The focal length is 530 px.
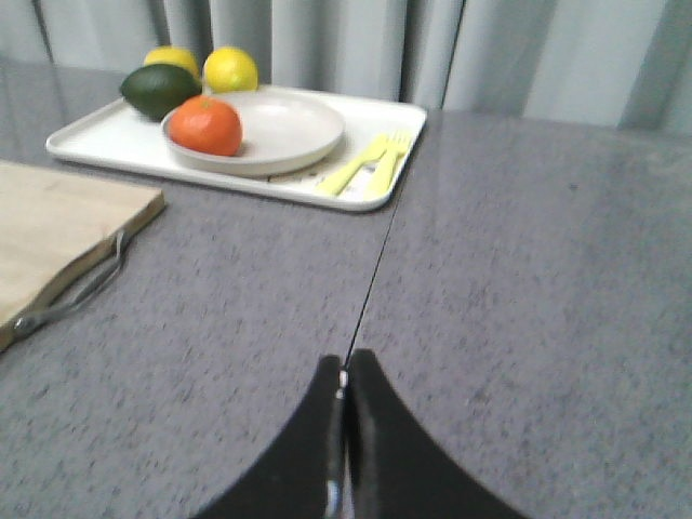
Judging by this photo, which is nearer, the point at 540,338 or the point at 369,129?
the point at 540,338

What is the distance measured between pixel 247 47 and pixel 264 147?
266 millimetres

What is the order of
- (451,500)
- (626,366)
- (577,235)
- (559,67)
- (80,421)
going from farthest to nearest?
1. (559,67)
2. (577,235)
3. (626,366)
4. (80,421)
5. (451,500)

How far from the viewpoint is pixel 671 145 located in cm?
65.3

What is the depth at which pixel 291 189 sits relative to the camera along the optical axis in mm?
514

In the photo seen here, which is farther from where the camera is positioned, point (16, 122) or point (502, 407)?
point (16, 122)

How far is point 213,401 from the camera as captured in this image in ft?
1.014

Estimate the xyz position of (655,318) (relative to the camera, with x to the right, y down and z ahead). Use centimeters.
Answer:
(22.4, 5.1, 38.4)

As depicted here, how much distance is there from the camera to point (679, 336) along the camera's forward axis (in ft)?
1.208

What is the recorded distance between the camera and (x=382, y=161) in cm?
56.8

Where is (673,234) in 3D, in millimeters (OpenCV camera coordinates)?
(297, -11, 483)

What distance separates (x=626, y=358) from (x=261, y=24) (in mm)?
661

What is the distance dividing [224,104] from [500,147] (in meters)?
0.322

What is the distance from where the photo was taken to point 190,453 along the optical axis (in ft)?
0.921

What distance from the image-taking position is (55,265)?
0.387 metres

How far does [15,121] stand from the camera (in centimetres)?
65.0

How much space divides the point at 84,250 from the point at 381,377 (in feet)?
1.195

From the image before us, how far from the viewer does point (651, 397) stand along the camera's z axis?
323 millimetres

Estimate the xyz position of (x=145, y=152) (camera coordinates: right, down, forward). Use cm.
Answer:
(-21.5, -10.2, 58.3)

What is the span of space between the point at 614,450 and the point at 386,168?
0.337m

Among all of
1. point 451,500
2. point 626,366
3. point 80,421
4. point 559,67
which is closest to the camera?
point 451,500

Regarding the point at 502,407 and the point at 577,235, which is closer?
the point at 502,407

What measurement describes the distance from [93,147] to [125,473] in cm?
42.3
